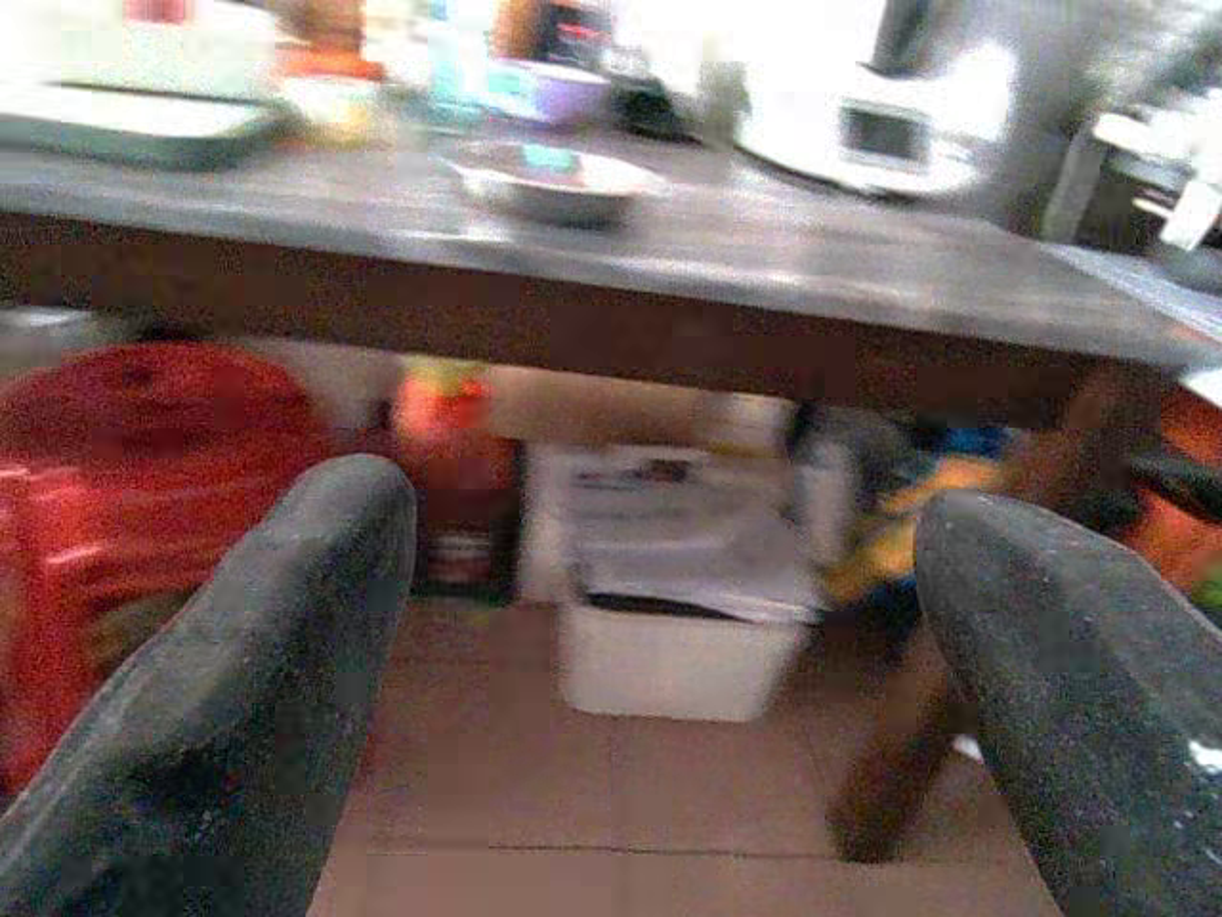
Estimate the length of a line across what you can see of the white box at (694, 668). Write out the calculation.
Real size ≈ 29.7 cm
Opposite edges: (558, 654), (782, 678)
Size in pixels = √((782 - 558)² + (678 - 654)²) = 225 px
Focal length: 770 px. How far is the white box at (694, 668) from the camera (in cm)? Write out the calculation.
Depth = focal length · real size / size in pixels = 770 · 29.7 / 225 = 101.6 cm
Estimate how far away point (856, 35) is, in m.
0.848
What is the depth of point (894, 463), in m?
1.120
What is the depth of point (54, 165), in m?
0.479
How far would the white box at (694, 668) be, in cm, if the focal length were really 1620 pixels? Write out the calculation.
Depth = focal length · real size / size in pixels = 1620 · 29.7 / 225 = 213.8 cm
